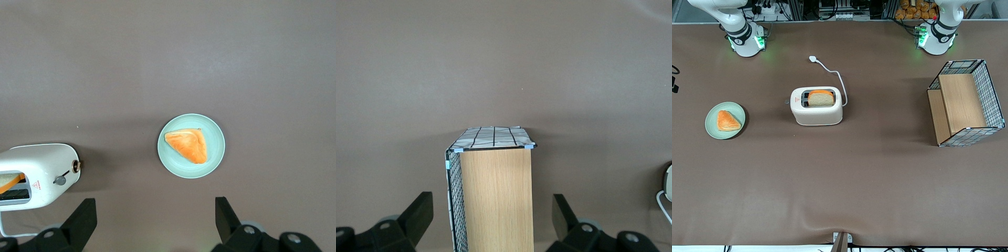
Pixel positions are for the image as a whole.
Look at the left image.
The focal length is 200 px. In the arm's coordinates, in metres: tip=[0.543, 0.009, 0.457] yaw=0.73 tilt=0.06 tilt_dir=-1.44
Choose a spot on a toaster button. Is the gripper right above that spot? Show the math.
Toaster button: at (61, 180)
Spot straight below the gripper: (172, 116)
Offset right in the image ~ -0.276 m
Offset up in the image ~ -0.134 m
Image right, in the arm's axes = (cos(yaw), sin(yaw)) = (cos(0.73), sin(0.73)) = (0.745, 0.667)
Image up, in the arm's axes = (-sin(yaw), cos(yaw)) = (-0.667, 0.745)
Move = offset right * image right + offset up * image up = -0.276 * (0.745, 0.667) + (-0.134) * (-0.667, 0.745) = (-0.116, -0.284) m
New position = tip + move = (0.543, 0.009) + (-0.116, -0.284) = (0.427, -0.275) m
Distance to move = sqrt((-0.116)**2 + (-0.284)**2) = 0.307 m
Lined up (within 0.02 m)? 0.307 >= 0.02, so no
